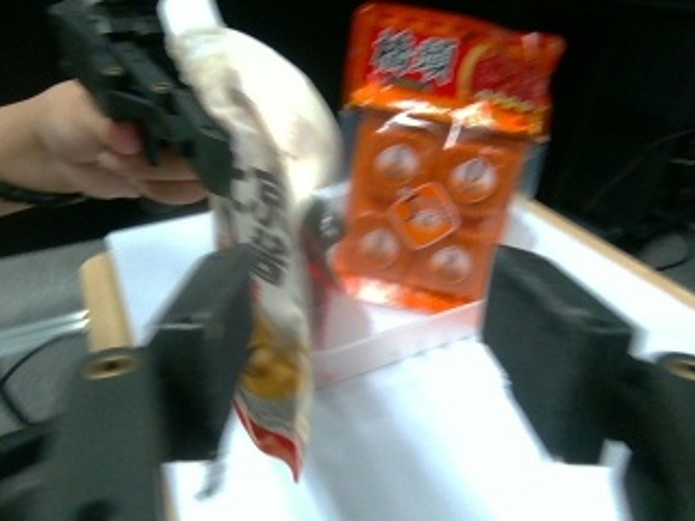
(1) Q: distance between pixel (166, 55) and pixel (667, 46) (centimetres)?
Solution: about 152.0 cm
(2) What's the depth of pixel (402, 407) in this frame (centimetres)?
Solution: about 37.0 cm
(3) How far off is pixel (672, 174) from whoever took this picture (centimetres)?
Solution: about 162.8 cm
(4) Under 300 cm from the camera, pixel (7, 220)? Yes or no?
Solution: yes
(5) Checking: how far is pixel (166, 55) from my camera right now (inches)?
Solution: about 7.9 in
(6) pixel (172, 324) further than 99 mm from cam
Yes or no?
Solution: no
